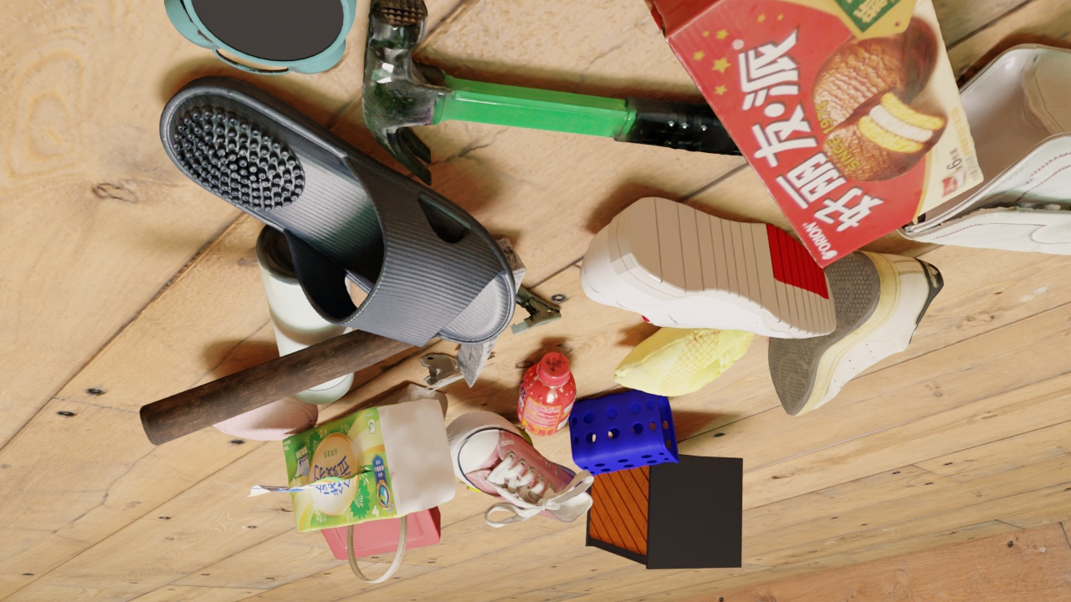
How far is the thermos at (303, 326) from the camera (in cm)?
64.6
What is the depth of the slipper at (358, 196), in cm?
48.8
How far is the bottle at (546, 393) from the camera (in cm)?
83.6
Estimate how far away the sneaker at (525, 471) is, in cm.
89.0
